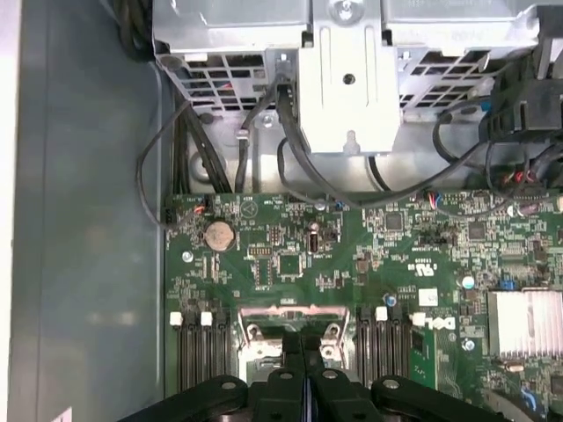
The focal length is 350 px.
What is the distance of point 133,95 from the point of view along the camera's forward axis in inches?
8.15

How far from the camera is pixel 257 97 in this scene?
234 mm

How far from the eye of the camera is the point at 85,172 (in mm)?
156

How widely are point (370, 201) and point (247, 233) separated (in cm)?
8.8

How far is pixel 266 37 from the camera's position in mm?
173

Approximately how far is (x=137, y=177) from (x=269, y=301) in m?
0.119

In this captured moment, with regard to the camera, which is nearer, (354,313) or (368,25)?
(368,25)

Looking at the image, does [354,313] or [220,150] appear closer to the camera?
[354,313]

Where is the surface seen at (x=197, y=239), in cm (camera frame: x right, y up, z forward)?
(-5.8, -1.7, 24.8)

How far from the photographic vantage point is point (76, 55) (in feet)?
0.488

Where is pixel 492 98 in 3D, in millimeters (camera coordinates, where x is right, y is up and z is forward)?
(123, 68, 199)

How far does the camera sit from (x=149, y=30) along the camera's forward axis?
18.2 centimetres

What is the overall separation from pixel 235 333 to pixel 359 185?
139 mm

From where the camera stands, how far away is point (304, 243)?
0.808ft

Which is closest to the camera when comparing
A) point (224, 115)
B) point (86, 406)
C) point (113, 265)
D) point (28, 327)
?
point (28, 327)

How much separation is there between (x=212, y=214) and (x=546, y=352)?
24.6 cm

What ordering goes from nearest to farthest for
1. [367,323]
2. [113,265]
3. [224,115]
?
1. [113,265]
2. [367,323]
3. [224,115]

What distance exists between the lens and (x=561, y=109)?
6.81 inches

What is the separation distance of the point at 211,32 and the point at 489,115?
161 mm

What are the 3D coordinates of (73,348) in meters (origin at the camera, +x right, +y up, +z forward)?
(-0.086, -0.056, 0.145)

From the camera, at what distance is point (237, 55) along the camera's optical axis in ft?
0.591

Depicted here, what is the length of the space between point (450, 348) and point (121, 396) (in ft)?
0.690
